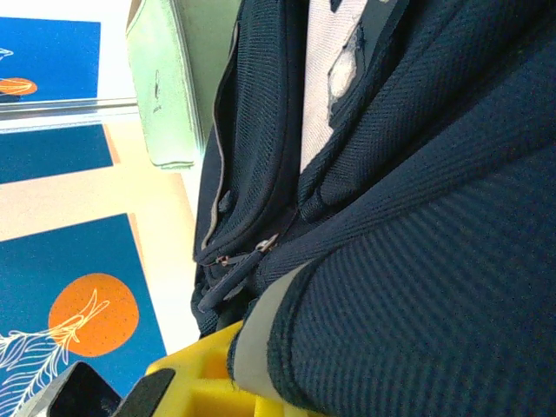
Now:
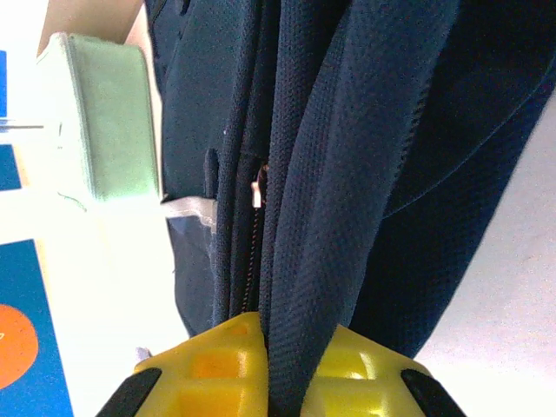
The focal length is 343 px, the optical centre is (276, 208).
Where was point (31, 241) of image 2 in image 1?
[124, 215]
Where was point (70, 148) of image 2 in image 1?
[169, 110]
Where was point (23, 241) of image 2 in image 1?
[117, 216]
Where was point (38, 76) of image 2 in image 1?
[130, 45]
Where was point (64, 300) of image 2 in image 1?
[157, 271]
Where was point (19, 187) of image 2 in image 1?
[111, 164]
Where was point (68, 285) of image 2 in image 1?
[159, 257]
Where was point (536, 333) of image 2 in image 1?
out of view
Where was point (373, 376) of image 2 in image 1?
on the gripper
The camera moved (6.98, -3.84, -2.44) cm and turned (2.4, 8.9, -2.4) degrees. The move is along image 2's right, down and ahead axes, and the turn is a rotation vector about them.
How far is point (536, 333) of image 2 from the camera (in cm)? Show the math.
Same point in image 1: out of view, so can't triangulate
Estimated depth: about 15.9 cm
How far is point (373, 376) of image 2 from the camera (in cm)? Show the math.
Same point in image 1: it moves with the camera, so can't triangulate
Estimated depth: about 6.6 cm
